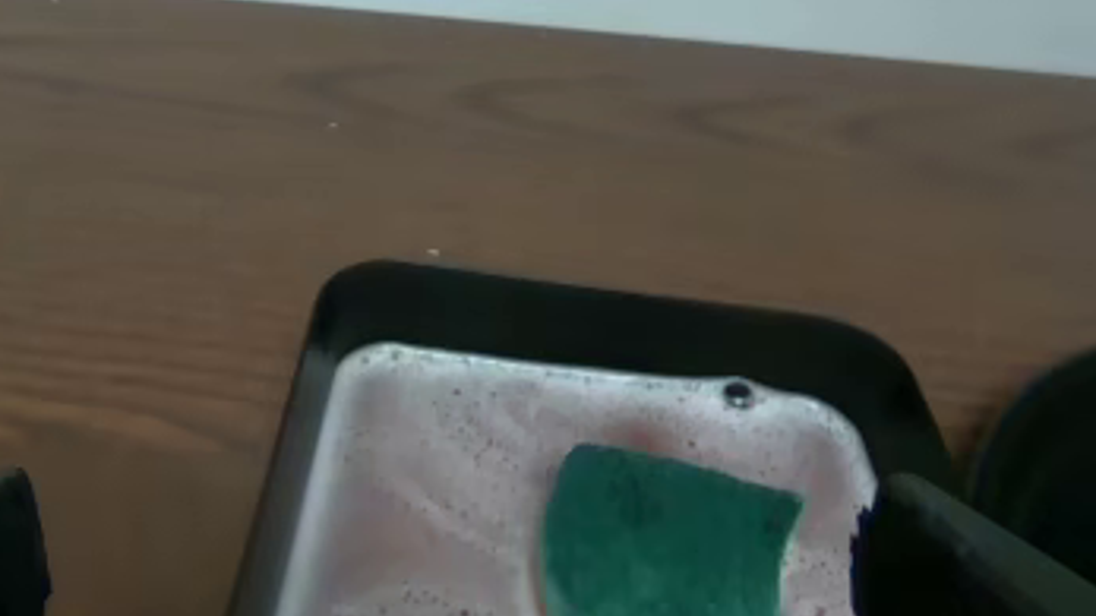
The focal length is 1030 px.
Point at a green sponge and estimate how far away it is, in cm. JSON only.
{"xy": [680, 573], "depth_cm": 25.6}
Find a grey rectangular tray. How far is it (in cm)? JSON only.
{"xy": [380, 336], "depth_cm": 34.6}
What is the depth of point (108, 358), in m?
0.341
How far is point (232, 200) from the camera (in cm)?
43.0
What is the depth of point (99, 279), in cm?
37.6
